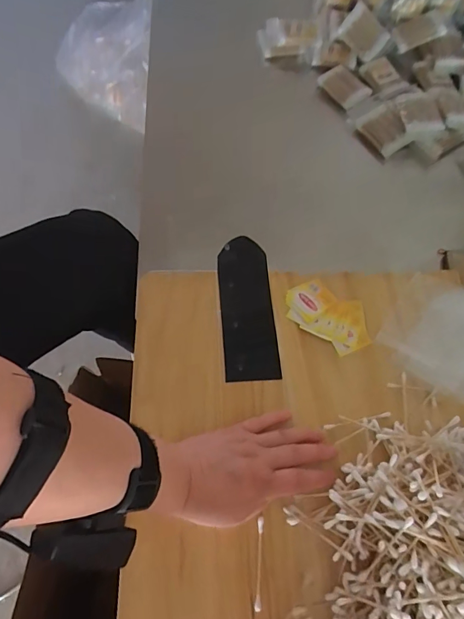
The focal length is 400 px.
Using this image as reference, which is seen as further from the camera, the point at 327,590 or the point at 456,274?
the point at 456,274

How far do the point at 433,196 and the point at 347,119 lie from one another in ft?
0.607

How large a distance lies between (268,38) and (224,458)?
28.49 inches

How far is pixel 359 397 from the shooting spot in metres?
0.430

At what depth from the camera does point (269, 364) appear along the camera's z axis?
1.452 ft

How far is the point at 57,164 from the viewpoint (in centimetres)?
144.8

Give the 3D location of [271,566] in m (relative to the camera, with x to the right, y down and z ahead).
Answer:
(0.036, 0.234, 0.368)

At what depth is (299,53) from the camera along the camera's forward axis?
2.300 feet

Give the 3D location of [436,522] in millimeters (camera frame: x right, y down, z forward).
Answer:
(165, 172, 325)

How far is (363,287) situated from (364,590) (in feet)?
0.996

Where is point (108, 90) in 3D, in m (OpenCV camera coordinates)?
(-0.370, -0.658, 1.210)

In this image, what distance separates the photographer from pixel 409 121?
24.23 inches

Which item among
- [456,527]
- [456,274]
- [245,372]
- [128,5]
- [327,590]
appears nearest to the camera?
[456,527]

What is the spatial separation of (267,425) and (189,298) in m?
0.164

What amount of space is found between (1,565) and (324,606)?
2.431 feet

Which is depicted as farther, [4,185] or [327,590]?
[4,185]

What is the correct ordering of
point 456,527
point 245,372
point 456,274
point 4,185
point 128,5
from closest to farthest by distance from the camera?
point 456,527 → point 245,372 → point 456,274 → point 128,5 → point 4,185

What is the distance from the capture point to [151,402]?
0.419 m

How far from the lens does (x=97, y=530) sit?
0.289 m

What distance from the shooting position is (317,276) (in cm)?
48.3

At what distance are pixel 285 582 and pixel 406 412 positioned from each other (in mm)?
202

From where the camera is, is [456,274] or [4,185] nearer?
[456,274]

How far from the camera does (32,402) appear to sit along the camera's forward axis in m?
0.206
